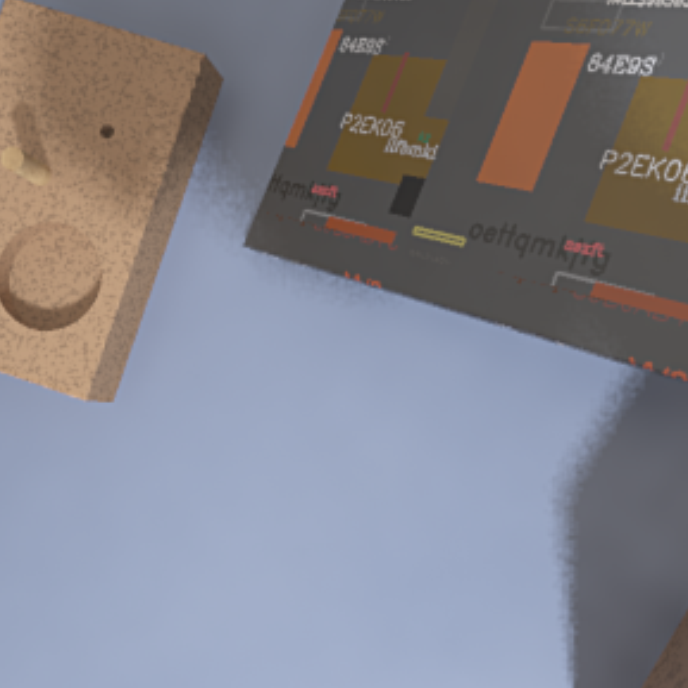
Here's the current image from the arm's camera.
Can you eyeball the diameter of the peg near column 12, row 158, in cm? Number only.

0.6

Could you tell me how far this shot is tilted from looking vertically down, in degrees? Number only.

9

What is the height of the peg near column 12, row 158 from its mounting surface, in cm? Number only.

1.8

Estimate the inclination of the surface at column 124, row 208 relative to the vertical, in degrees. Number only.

90

